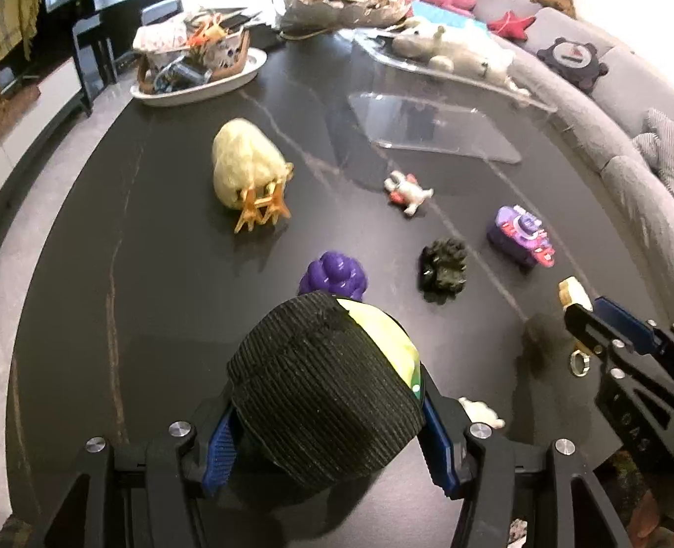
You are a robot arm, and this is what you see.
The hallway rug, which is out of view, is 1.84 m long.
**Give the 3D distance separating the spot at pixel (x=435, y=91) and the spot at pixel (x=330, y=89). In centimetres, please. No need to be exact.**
~18cm

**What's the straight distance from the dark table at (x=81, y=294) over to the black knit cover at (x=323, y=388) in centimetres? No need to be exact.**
~21cm

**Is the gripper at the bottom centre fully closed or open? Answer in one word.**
Open

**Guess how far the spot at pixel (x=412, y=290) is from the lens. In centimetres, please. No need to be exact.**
~20cm

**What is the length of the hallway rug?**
The hallway rug is 1.84 m long.

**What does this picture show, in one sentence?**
It shows a black gripper holding a dark ribbed item over a dark veined table with small toys on it, next to a grey sofa.

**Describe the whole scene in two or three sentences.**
A robot gripper holds an item with a black ribbed covering above a dark table with light veins. Several small toys are scattered on the table, including a yellow one with orange feet, a purple lumpy one and a dark green one. A grey sofa with plush toys and cushions runs along the right side, and a filled basket sits on a white tray at the far left.

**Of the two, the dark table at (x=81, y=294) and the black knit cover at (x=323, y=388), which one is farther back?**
The dark table

